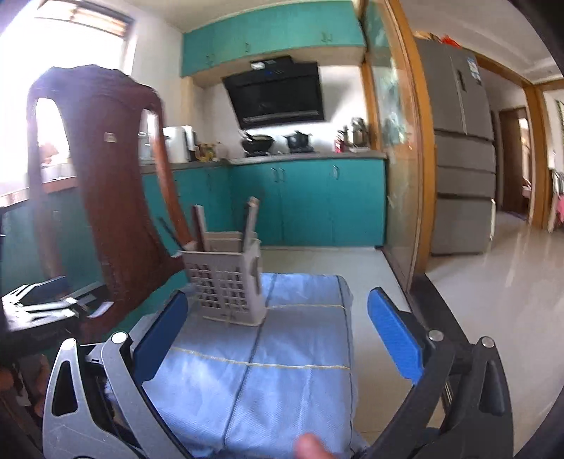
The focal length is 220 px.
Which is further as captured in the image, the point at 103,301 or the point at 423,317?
the point at 423,317

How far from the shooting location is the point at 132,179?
0.393 m

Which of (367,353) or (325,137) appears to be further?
(325,137)

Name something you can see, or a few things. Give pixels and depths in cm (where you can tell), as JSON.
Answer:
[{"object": "grey refrigerator", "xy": [461, 149]}, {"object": "dark wooden chair", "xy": [105, 170], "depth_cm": 32.0}, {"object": "black hood", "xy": [278, 93], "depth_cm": 172.5}]

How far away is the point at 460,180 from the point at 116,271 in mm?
1962

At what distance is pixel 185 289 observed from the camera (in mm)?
501

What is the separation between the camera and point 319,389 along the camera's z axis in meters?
0.232

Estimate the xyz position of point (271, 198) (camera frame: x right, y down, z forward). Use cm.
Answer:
(-5.5, -24.5, 175.4)

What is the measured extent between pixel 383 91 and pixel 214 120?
1776 millimetres

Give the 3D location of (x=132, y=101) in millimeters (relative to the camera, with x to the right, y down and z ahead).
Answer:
(-364, -316, 378)

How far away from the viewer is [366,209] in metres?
1.602

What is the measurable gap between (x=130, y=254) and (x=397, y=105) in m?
1.506

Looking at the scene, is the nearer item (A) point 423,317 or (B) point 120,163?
(B) point 120,163

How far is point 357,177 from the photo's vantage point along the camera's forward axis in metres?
1.547

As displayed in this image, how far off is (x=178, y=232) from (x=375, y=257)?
57.35 inches

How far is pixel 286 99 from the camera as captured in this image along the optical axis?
1.764m

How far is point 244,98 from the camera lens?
1.788 m

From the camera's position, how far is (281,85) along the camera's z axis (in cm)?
165.9
